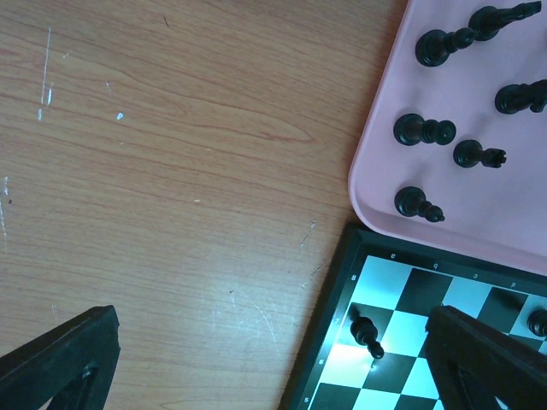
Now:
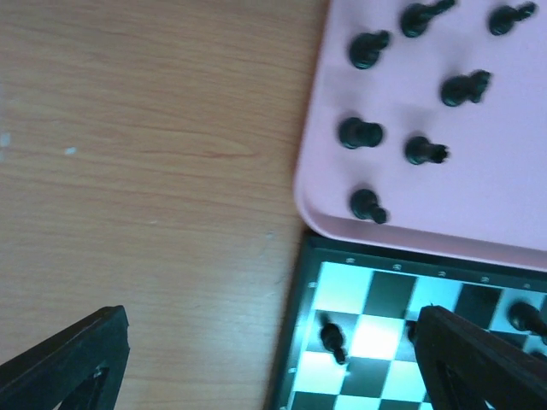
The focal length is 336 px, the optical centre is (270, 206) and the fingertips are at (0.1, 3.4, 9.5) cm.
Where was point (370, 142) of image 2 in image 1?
[441, 139]
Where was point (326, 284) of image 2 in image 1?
[366, 277]
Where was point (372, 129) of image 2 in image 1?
[444, 126]
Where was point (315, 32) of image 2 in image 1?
[387, 23]
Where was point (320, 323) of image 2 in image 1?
[352, 316]
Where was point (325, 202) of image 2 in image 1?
[375, 196]
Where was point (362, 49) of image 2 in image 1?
[434, 46]
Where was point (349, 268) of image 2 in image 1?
[390, 264]
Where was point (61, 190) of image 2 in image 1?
[105, 158]
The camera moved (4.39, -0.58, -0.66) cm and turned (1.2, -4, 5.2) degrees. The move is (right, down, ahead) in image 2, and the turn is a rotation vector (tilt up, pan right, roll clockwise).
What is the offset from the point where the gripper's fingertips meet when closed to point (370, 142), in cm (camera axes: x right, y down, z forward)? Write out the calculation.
Match in image 1: (441, 139)
Lens distortion: small
Corrected for the turn = (441, 139) rotated by (-1.2, 4, -5.2) degrees = (464, 127)
Parallax in x = 464 - 370 = 94 px
Pixels from centre = 464 - 270 = 194 px
Depth = (focal length * move right - pixels from centre * move ahead) / parallax = (336 * 4.39 - 194 * (-0.66)) / 94 = (1475.04 - (-128.04)) / 94 = 1603.08 / 94 = 17.1 cm
Right of the camera = (x - centre x) * depth / focal length = (370 - 270) * 17.1 / 336 = 5.1 cm
Down from the camera = (y - centre y) * depth / focal length = (142 - 206) * 17.1 / 336 = -3.3 cm
Offset = (right, down, depth) - fingertips = (5.1, -3.3, 17.1) - (0.1, 3.4, 9.5) = (5.0, -6.7, 7.6) cm
Would the fingertips close on that exact spot? no
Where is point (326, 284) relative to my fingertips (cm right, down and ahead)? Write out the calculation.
Match in image 1: (366, 277)
Lens distortion: small
Corrected for the turn = (366, 277) rotated by (-1.2, 4, -5.2) degrees = (399, 276)
Parallax in x = 399 - 326 = 73 px
Pixels from centre = 399 - 270 = 129 px
Depth = (focal length * move right - pixels from centre * move ahead) / parallax = (336 * 4.39 - 129 * (-0.66)) / 73 = (1475.04 - (-85.14)) / 73 = 1560.18 / 73 = 21.4 cm
Right of the camera = (x - centre x) * depth / focal length = (326 - 270) * 21.4 / 336 = 3.6 cm
Down from the camera = (y - centre y) * depth / focal length = (284 - 206) * 21.4 / 336 = 5.0 cm
Offset = (right, down, depth) - fingertips = (3.6, 5.0, 21.4) - (0.1, 3.4, 9.5) = (3.5, 1.6, 11.9) cm
Would the fingertips close on that exact spot? no
